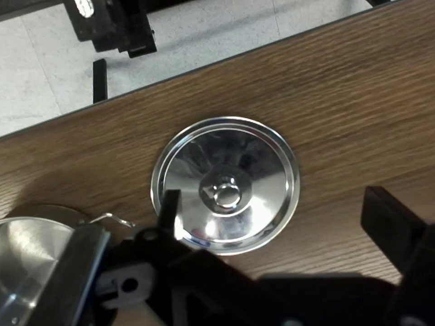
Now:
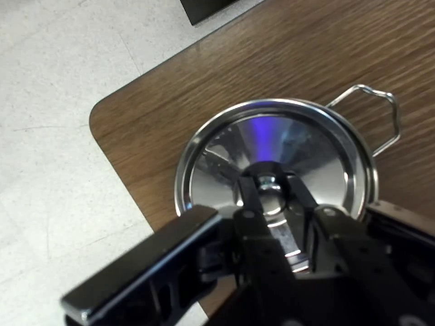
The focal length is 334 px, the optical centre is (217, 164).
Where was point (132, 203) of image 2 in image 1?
hidden
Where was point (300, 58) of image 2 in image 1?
[79, 169]
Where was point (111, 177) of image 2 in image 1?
out of view
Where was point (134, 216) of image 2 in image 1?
hidden
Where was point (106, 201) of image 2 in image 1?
out of view
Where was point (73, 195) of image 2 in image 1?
out of view
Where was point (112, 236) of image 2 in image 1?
out of view
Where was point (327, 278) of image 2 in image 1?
on the gripper
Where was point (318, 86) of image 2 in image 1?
[95, 193]
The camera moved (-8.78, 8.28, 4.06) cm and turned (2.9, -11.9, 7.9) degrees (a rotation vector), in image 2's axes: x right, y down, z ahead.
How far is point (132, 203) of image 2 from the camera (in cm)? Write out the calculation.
Match in image 1: hidden, so can't triangulate
Depth by eye ≈ 101.4 cm
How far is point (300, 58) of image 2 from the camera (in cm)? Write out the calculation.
Match in image 1: (79, 169)
Lens distortion: small
With the camera's turn undone = (79, 169) rotated by (-2.9, 11.9, -7.9) degrees = (157, 198)
Parallax in x = 157 − 300 = -143 px
Pixels from centre = 157 − 217 = -60 px
Depth = (focal length × move right − pixels from centre × move ahead) / parallax = (334 × (-8.78) − (-60) × 4.06) / (-143) = (-2932.52 − (-243.6)) / (-143) = -2688.92 / (-143) = 18.8 cm
